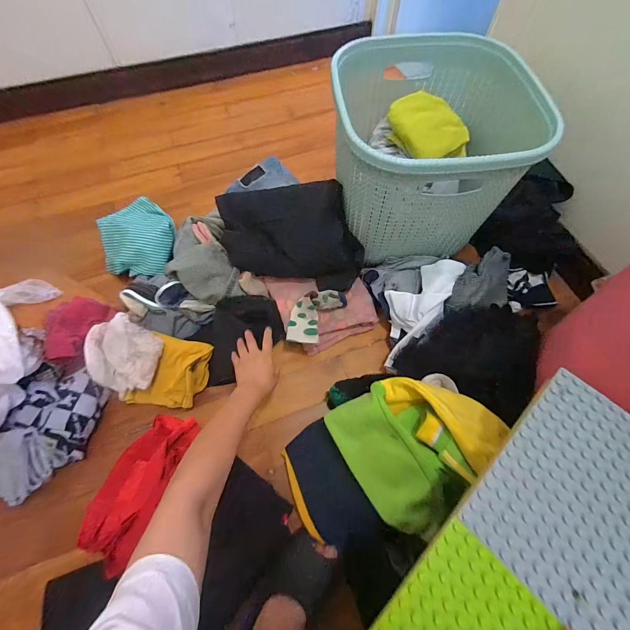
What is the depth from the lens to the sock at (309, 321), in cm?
70.6
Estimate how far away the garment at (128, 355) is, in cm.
68.4
